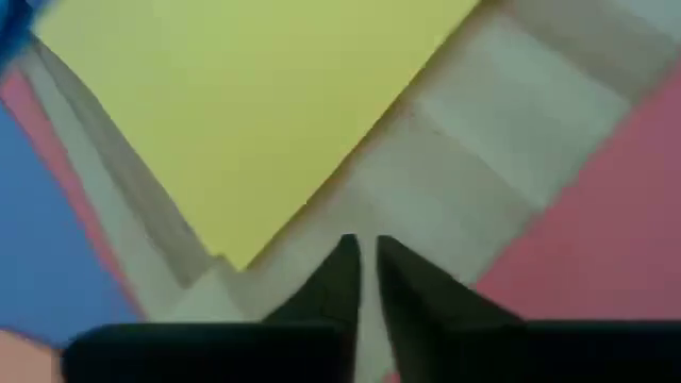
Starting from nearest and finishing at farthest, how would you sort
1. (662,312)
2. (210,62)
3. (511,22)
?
(662,312) < (511,22) < (210,62)

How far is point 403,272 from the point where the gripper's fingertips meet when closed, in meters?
0.033

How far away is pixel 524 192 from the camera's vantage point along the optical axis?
0.475 feet

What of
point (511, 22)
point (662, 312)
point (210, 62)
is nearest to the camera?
point (662, 312)

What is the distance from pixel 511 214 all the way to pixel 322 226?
3.28 inches

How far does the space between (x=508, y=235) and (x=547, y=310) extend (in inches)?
1.25

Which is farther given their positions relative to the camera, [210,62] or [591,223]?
[210,62]

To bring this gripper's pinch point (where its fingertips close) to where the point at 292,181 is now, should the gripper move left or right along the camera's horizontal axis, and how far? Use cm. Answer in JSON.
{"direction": "left", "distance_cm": 3.4}

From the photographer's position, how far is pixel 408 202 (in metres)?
0.157

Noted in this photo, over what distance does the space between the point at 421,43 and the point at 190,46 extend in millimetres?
137

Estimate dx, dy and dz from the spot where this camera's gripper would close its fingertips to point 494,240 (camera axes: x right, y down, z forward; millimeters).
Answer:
(55, 2, 35)

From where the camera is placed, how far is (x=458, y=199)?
15.1 cm

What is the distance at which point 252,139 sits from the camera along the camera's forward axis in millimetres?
183

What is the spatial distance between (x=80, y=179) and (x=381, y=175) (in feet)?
0.620

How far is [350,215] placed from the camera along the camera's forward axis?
0.535ft

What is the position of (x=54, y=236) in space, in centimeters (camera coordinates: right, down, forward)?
(-17.4, 2.7, 20.9)

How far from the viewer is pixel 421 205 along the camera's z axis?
0.155 m

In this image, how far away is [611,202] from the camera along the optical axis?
0.135 meters

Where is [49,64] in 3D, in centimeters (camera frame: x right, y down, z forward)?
(-20.7, -9.2, 24.4)

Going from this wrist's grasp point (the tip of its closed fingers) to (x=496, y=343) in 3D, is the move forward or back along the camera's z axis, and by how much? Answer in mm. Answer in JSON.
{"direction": "back", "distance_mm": 68}

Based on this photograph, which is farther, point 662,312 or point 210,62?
point 210,62

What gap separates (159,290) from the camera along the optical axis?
18.2 centimetres

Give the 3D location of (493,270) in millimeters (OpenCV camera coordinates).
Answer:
(64, 32, 142)

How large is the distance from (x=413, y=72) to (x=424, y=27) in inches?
0.97

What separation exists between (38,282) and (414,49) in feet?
0.831

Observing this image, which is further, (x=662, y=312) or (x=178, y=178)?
(x=178, y=178)

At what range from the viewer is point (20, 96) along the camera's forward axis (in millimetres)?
245
